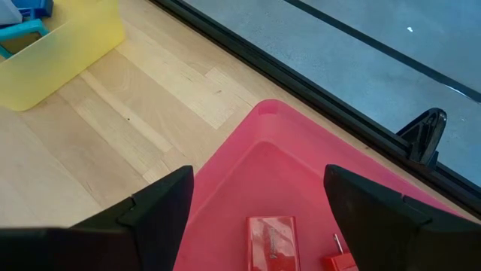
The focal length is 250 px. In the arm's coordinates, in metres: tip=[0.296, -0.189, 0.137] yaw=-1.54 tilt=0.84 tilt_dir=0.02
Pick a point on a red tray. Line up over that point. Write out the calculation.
Red tray: at (259, 178)
Spot straight below the gripper: (250, 219)
Error right in the image ≈ 0.011 m
Error up in the image ≈ 0.048 m
Image right, in the arm's axes = (cos(yaw), sin(yaw)) = (cos(-1.54), sin(-1.54)) = (0.031, -1.000)
Image up, in the arm's axes = (-sin(yaw), cos(yaw)) = (1.000, 0.031)
Move = error right × image right + error up × image up = 0.011 × (0.031, -1.000) + 0.048 × (1.000, 0.031) = (0.048, -0.010) m
New position = tip + move = (0.296, -0.189) + (0.048, -0.010) = (0.344, -0.199) m
Distance to move = √(0.048² + (-0.010)²) = 0.049 m
Lined up already (within 0.02 m)? 0.049 ≥ 0.02, so no
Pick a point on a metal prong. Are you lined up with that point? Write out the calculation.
Metal prong: at (340, 247)
Spot straight below the gripper: (250, 219)
Error right in the image ≈ 0.086 m
Error up in the image ≈ -0.022 m
Image right, in the arm's axes = (cos(yaw), sin(yaw)) = (cos(-1.54), sin(-1.54)) = (0.031, -1.000)
Image up, in the arm's axes = (-sin(yaw), cos(yaw)) = (1.000, 0.031)
Move = error right × image right + error up × image up = 0.086 × (0.031, -1.000) + (-0.022) × (1.000, 0.031) = (-0.019, -0.087) m
New position = tip + move = (0.296, -0.189) + (-0.019, -0.087) = (0.277, -0.276) m
Distance to move = √((-0.019)² + (-0.087)²) = 0.089 m
Lined up (within 0.02 m)? 0.089 ≥ 0.02, so no
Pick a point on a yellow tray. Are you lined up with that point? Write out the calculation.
Yellow tray: at (43, 66)
Spot straight below the gripper: (250, 219)
Error right in the image ≈ -0.230 m
Error up in the image ≈ 0.160 m
Image right, in the arm's axes = (cos(yaw), sin(yaw)) = (cos(-1.54), sin(-1.54)) = (0.031, -1.000)
Image up, in the arm's axes = (-sin(yaw), cos(yaw)) = (1.000, 0.031)
Move = error right × image right + error up × image up = -0.230 × (0.031, -1.000) + 0.160 × (1.000, 0.031) = (0.153, 0.235) m
New position = tip + move = (0.296, -0.189) + (0.153, 0.235) = (0.449, 0.046) m
Distance to move = √(0.153² + 0.235²) = 0.280 m
Lined up (within 0.02 m)? 0.280 ≥ 0.02, so no
